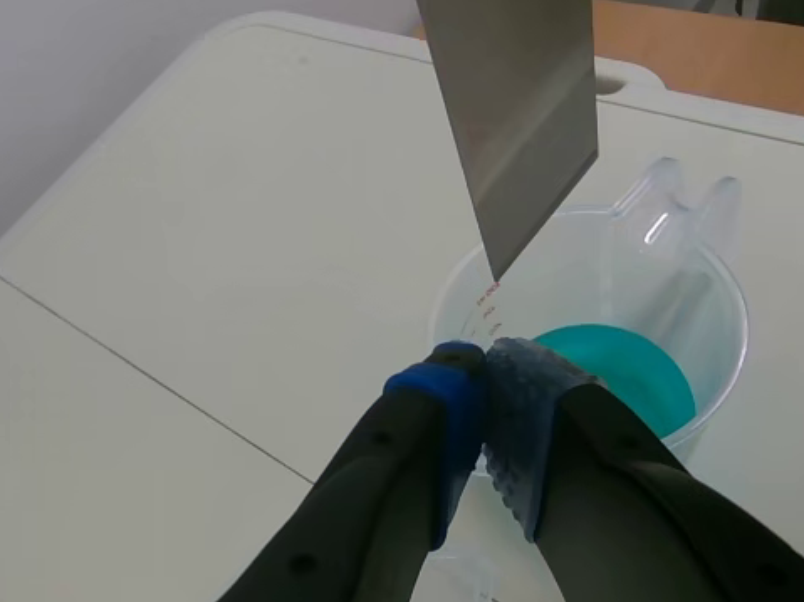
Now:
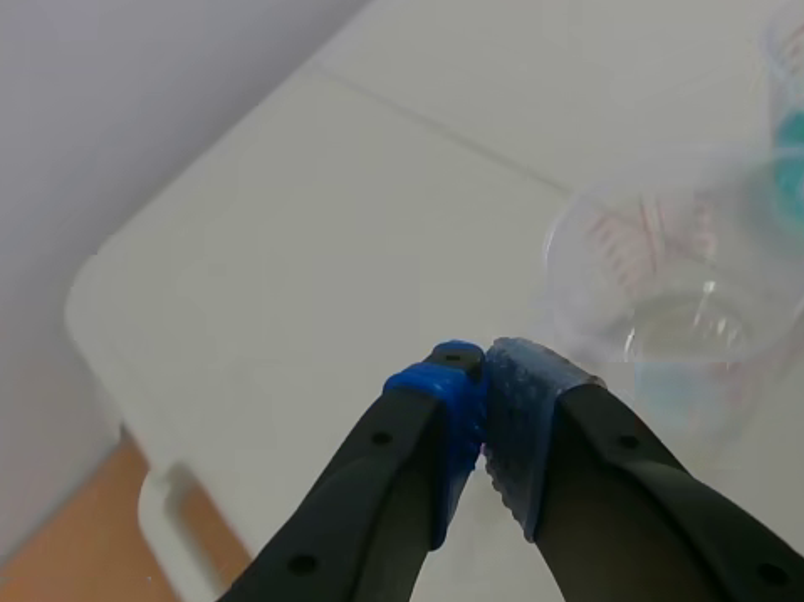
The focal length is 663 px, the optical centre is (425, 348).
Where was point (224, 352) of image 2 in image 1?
out of view
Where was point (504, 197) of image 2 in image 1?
[208, 456]
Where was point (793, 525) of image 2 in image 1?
out of view
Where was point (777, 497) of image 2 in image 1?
out of view
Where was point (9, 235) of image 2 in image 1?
out of view
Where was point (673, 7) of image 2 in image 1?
[388, 190]
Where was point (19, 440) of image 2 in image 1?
out of view
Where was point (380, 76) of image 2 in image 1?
[71, 279]
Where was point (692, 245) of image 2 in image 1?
hidden
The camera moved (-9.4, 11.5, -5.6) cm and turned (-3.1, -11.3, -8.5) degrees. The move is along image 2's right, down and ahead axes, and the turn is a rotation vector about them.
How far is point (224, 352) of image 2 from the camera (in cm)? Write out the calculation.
In image 1: out of view, so can't triangulate
Depth by eye ~ 41.6 cm
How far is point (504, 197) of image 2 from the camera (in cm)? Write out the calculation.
In image 1: (208, 456)
Lens distortion: small
Without the rotation = (208, 456) rotated by (3.1, 11.3, 8.5) degrees = (336, 393)
Parallax in y = 393 - 197 = 196 px
Pixels from centre = 393 - 348 = 45 px
Depth = (focal length * move down - pixels from centre * move ahead) / parallax = (663 * 11.5 - 45 * (-5.6)) / 196 = (7624.5 - (-252)) / 196 = 7876.5 / 196 = 40.2 cm
